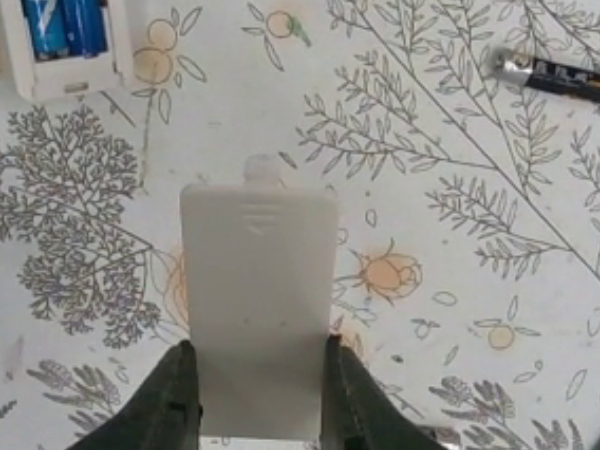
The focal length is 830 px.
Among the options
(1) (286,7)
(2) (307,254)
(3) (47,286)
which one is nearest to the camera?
(2) (307,254)

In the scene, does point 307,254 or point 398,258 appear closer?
point 307,254

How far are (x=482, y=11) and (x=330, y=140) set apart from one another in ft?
0.202

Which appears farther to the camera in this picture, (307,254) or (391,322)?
(391,322)

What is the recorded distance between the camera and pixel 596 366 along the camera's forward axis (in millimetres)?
300

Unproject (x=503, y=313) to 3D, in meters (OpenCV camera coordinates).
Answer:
(0.071, 0.031, 0.292)

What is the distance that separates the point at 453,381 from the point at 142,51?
0.156 m

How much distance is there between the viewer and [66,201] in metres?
0.271

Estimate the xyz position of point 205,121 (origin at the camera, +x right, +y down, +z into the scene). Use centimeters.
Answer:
(-3.0, -3.3, 26.6)

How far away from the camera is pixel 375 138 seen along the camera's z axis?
0.891 ft

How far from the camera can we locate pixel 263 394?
6.23 inches

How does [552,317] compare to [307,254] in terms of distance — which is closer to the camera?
[307,254]

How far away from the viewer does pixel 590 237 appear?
28.6cm

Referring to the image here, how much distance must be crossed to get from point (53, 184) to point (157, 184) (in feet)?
0.111

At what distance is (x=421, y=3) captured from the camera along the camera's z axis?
261mm

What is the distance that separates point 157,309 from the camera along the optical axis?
0.930 ft

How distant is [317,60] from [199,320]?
0.135 m

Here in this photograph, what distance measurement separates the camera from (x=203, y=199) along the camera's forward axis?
139mm

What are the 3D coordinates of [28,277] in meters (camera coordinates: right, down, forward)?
(-0.092, 0.018, 0.277)

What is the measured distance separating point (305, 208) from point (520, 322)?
17.5 cm

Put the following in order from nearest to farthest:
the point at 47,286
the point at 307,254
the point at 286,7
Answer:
the point at 307,254
the point at 286,7
the point at 47,286

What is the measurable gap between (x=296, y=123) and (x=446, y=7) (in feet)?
0.192

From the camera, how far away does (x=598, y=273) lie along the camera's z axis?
290 mm
